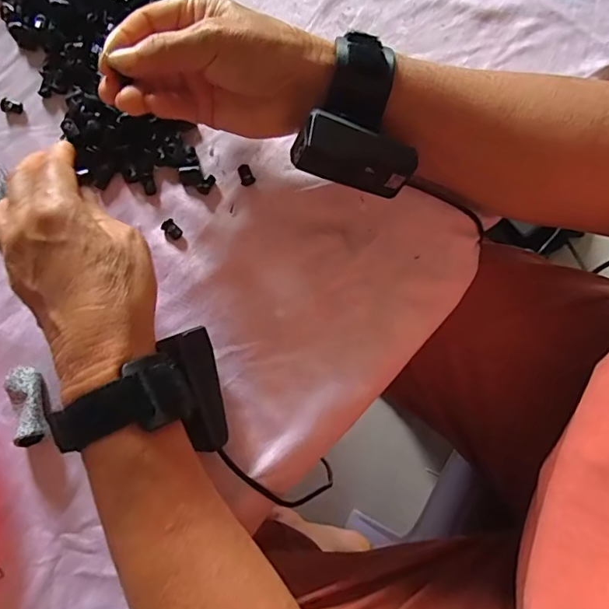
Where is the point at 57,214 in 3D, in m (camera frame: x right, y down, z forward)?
(-0.127, -0.046, 0.246)

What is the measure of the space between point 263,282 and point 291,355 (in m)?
0.051

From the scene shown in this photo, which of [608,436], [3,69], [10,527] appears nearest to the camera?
[608,436]

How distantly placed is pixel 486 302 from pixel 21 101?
36.0 centimetres

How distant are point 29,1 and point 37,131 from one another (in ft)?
0.318

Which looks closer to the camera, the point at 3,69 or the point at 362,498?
the point at 3,69

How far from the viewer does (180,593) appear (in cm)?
22.4

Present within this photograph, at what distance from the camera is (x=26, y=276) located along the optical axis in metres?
0.252

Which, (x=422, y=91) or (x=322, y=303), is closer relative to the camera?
(x=422, y=91)

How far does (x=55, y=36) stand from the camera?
0.336 meters

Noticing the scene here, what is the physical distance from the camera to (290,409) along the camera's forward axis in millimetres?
319

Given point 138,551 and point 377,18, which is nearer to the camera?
point 138,551

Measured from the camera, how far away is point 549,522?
0.284 meters

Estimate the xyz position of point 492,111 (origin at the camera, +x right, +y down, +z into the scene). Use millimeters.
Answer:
(109, -113, 291)

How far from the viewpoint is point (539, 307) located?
358 millimetres

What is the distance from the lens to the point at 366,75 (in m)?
0.280

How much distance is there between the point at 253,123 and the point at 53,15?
17.7cm

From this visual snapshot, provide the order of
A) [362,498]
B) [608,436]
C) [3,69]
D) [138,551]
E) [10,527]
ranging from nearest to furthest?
[138,551], [608,436], [10,527], [3,69], [362,498]

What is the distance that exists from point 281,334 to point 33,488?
183mm

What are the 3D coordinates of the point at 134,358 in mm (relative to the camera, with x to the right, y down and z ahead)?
(-84, 26, 243)

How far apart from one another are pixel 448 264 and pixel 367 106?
11.7cm

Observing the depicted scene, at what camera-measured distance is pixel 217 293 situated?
1.063 ft

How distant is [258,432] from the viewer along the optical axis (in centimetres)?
31.8
